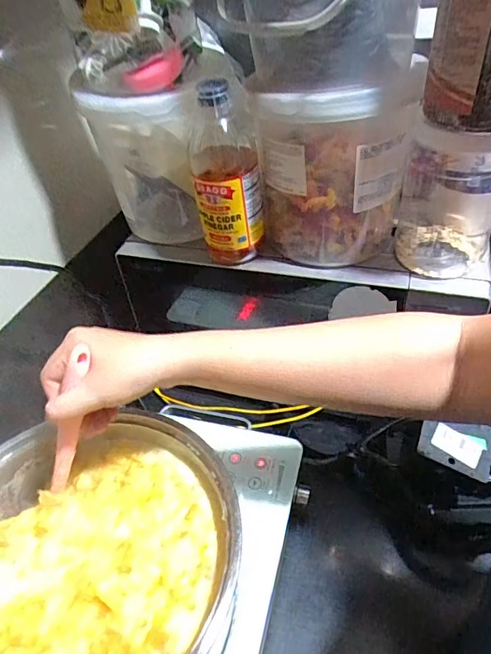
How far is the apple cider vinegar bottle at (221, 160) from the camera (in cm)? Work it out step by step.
Opposite edges: (211, 79), (238, 263)
Actual size ≈ 19.4 cm
Size in pixels = √((238 − 211)² + (263 − 79)²) = 186 px
Focal length ≈ 470 px
Depth = focal length × actual size / size in pixels = 470 × 19.4 / 186 = 49.0 cm
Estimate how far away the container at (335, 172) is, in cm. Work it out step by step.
Opposite edges: (410, 75), (282, 256)
Actual size ≈ 22.9 cm
Size in pixels = √((410 − 282)² + (256 − 75)²) = 222 px
Depth = focal length × actual size / size in pixels = 470 × 22.9 / 222 = 48.5 cm
